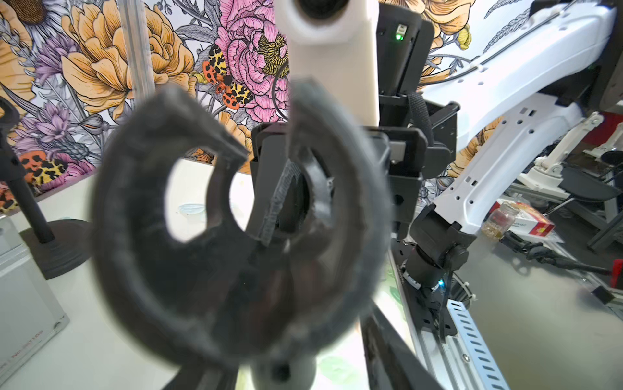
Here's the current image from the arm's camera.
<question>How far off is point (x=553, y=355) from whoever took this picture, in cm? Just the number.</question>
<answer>37</answer>
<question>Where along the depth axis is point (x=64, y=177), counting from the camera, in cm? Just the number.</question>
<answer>50</answer>
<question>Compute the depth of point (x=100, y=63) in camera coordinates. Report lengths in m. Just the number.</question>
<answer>0.53</answer>
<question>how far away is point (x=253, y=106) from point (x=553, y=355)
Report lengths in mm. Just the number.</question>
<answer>800</answer>
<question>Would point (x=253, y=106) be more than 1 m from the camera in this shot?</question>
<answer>No.</answer>
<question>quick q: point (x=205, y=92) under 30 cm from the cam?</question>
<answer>No.</answer>
